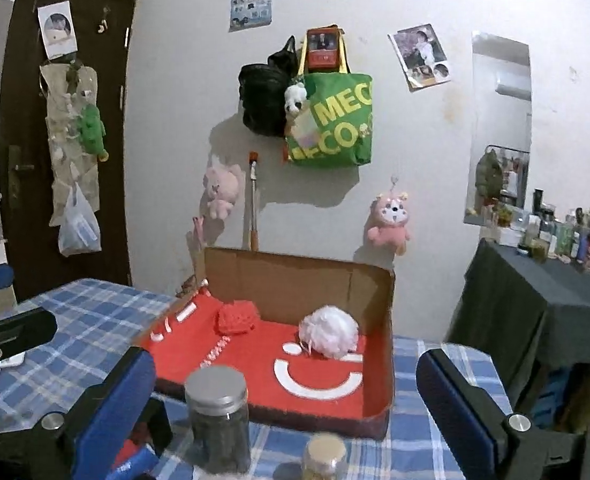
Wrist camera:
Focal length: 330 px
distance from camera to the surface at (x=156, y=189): 1.657 m
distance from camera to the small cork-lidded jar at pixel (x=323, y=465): 0.241 m
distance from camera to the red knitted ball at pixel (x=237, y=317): 0.566 m
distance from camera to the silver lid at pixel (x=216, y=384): 0.269 m
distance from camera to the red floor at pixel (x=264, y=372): 0.472 m
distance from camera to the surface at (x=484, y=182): 1.255 m
